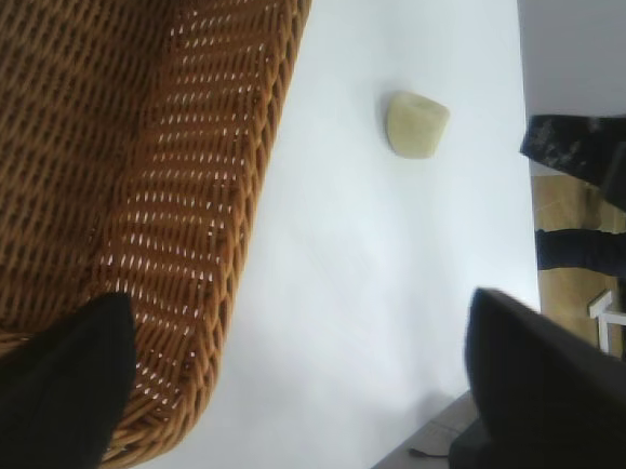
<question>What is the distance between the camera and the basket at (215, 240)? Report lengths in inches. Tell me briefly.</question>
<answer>Seen from the camera, the basket at (215, 240) lies at a depth of 9.8 in.</answer>
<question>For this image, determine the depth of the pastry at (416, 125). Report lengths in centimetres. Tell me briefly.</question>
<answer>In this image, the depth of the pastry at (416, 125) is roughly 47.5 cm.</answer>
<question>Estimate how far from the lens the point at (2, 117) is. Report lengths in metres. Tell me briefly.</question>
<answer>The point at (2, 117) appears at a camera distance of 0.247 m.</answer>
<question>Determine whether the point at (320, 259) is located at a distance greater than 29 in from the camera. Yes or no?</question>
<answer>No</answer>
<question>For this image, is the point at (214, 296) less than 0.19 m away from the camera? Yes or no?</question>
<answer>No</answer>
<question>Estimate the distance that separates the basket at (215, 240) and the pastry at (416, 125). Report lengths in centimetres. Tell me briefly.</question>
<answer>Straight-line distance, the basket at (215, 240) to the pastry at (416, 125): 27.9 cm.</answer>
